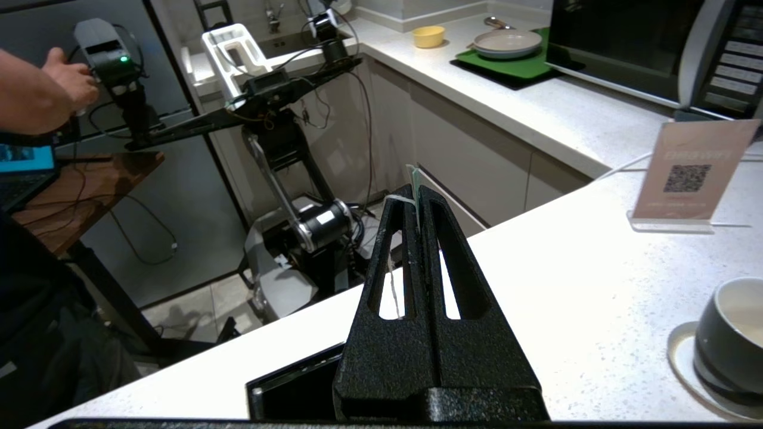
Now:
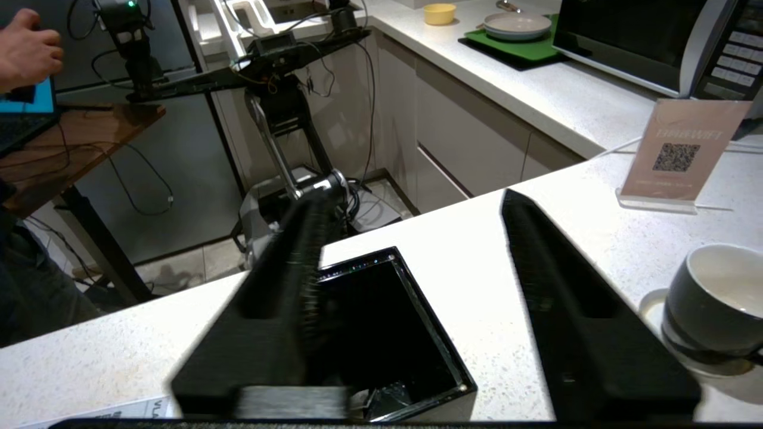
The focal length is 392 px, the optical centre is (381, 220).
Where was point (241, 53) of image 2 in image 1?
[235, 93]
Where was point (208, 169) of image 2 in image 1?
[211, 206]
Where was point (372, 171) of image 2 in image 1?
[374, 193]
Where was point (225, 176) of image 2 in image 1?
[228, 211]
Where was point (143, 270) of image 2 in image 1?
[151, 313]
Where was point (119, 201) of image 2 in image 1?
[124, 245]
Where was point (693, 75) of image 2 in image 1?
[692, 86]
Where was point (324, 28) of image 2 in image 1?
[316, 59]
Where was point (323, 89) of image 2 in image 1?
[319, 121]
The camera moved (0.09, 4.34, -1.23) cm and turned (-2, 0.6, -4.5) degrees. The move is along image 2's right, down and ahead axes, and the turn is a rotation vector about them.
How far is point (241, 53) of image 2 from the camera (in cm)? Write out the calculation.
Match in image 1: (235, 93)
Lens distortion: small
Corrected for the turn = (235, 93) rotated by (2, -0.6, 4.5) degrees = (240, 66)
Parallax in y = 66 - 53 = 13 px
Pixels from centre = 66 - 220 = -154 px
Depth = (focal length × move down - pixels from centre × move ahead) / parallax = (392 × 4.34 - (-154) × (-1.23)) / 13 = (1701.28 - 189.42) / 13 = 1511.86 / 13 = 116.3 cm
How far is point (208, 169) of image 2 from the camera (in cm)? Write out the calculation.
Match in image 1: (211, 206)
Lens distortion: small
Corrected for the turn = (211, 206) rotated by (2, -0.6, 4.5) degrees = (208, 179)
Parallax in y = 179 - 169 = 10 px
Pixels from centre = 179 - 220 = -41 px
Depth = (focal length × move down - pixels from centre × move ahead) / parallax = (392 × 4.34 - (-41) × (-1.23)) / 10 = (1701.28 - 50.43) / 10 = 1650.85 / 10 = 165.1 cm
